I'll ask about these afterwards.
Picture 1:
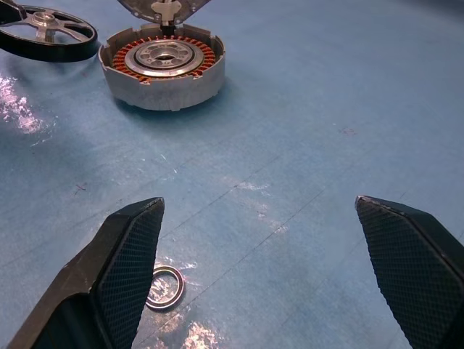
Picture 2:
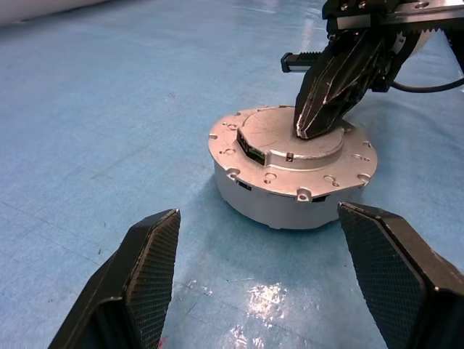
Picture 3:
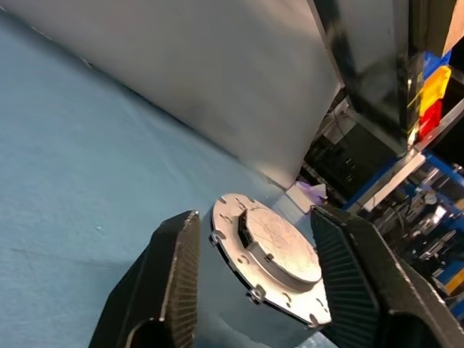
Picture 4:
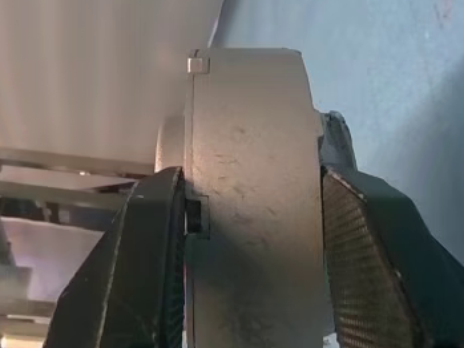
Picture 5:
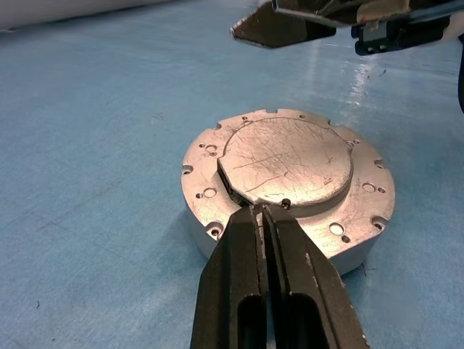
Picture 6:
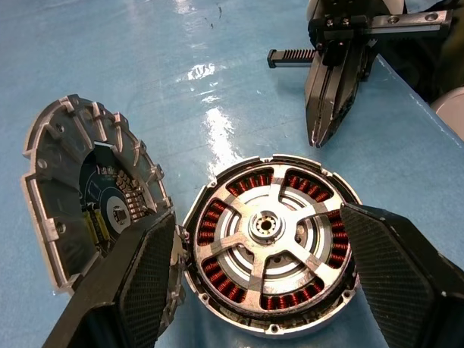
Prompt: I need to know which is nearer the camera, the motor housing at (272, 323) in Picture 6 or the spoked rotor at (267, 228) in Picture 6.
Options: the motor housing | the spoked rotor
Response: the motor housing

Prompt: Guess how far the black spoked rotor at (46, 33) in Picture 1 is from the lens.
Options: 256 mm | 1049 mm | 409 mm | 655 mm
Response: 256 mm

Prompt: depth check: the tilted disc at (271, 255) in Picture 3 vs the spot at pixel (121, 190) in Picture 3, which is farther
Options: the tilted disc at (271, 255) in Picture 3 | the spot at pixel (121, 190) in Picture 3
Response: the spot at pixel (121, 190) in Picture 3

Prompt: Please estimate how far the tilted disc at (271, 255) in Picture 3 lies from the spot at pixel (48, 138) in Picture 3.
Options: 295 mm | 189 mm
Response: 189 mm

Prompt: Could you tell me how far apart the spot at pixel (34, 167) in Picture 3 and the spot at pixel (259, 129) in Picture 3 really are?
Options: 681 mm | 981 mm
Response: 681 mm

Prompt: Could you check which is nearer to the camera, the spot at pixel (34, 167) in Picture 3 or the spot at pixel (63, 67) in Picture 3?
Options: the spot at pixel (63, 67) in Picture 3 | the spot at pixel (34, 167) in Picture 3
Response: the spot at pixel (34, 167) in Picture 3

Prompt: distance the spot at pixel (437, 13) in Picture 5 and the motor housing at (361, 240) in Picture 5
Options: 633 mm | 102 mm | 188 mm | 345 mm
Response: 102 mm

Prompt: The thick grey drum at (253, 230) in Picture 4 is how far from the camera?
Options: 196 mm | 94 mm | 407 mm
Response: 94 mm

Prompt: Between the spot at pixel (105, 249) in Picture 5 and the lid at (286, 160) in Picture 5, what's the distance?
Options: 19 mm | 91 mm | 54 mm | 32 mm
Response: 91 mm

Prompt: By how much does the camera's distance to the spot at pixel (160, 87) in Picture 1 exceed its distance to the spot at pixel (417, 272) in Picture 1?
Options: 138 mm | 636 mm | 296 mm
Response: 138 mm

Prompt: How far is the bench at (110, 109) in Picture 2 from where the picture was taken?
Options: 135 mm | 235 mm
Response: 235 mm

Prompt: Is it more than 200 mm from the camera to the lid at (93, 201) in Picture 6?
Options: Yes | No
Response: No

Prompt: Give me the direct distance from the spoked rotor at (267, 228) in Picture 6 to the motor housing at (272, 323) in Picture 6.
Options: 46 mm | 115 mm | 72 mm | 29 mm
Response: 46 mm

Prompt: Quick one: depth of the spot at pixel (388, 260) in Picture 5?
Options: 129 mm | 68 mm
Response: 129 mm

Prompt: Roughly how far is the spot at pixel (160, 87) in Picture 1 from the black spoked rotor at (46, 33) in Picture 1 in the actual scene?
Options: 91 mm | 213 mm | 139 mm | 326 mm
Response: 139 mm

